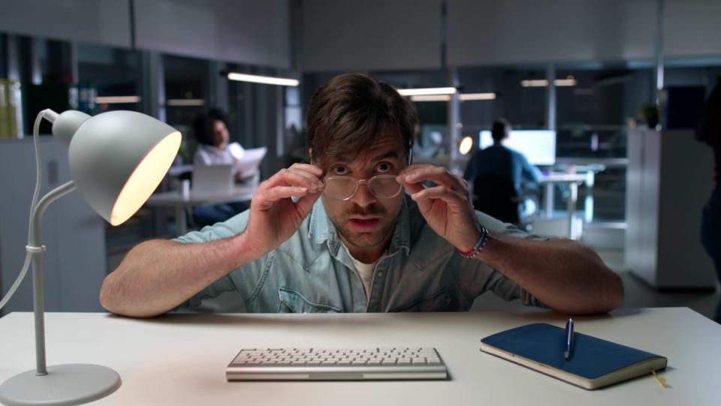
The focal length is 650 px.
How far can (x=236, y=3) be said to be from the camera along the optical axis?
6.92 metres

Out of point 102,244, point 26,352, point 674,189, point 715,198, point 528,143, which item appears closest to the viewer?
point 26,352

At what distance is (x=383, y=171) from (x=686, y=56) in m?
6.62

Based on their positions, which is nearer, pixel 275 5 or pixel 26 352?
pixel 26 352

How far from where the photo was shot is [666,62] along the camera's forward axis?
7.22 m

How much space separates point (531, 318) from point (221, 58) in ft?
18.9

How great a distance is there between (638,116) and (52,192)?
274 inches

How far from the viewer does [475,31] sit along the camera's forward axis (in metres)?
7.59

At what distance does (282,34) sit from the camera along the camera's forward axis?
311 inches

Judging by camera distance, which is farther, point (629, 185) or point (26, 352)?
point (629, 185)

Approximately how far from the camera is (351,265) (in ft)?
5.64

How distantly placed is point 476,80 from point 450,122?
73cm

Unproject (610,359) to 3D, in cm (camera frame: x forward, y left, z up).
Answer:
(123, -47, -30)

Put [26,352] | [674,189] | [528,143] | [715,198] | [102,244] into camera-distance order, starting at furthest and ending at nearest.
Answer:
1. [528,143]
2. [674,189]
3. [102,244]
4. [715,198]
5. [26,352]

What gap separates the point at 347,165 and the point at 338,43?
6730 mm

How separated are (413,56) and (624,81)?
2.62m

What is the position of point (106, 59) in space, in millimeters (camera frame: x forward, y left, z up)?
(6434, 2517, 1424)

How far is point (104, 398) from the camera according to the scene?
1128 millimetres

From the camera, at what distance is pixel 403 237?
68.5 inches

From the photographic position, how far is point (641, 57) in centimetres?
718

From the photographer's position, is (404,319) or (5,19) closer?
(404,319)

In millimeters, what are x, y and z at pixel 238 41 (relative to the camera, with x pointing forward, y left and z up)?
(7016, 1318, 1739)

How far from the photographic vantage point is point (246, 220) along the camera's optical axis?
1809 mm
